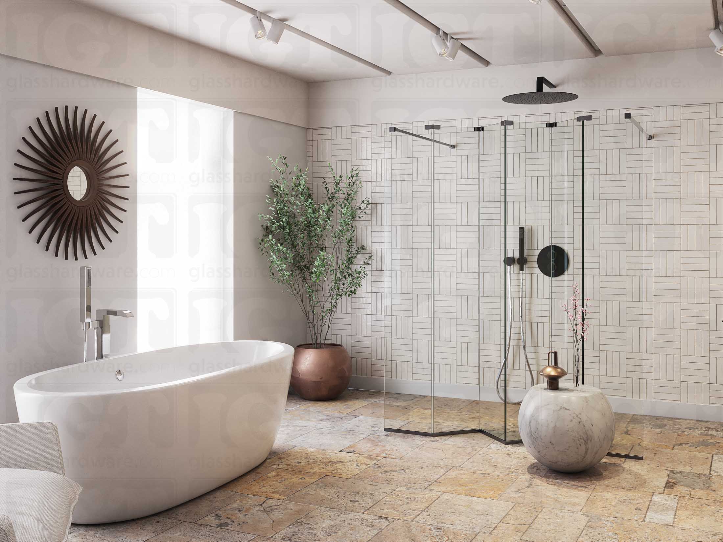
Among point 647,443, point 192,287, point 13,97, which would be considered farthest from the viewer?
point 192,287

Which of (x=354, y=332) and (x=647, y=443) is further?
(x=354, y=332)

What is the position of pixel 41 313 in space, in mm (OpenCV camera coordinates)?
(-1745, 232, 3514)

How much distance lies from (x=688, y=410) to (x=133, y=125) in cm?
433

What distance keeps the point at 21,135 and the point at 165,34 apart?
4.26ft

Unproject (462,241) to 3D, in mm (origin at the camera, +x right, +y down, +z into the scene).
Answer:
(636, -184, 4062)

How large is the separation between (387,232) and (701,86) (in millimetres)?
2493

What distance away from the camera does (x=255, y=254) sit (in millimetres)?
5254

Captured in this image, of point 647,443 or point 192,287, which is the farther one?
point 192,287

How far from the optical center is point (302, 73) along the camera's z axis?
5453mm

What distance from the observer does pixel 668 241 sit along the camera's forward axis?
184 inches

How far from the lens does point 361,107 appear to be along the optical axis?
223 inches

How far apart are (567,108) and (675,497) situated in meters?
2.98

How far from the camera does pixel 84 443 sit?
268 centimetres

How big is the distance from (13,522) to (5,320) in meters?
1.81

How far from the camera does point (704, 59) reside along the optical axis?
4.55 m

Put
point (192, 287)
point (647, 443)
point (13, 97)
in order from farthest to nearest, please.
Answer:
point (192, 287) → point (647, 443) → point (13, 97)

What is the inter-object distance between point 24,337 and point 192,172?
195 cm

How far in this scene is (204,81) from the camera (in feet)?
15.1

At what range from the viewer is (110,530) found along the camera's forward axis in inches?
111

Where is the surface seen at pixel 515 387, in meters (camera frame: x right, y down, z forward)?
(0.95, 0.72, 3.96)

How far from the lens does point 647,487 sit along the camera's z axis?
10.8 ft
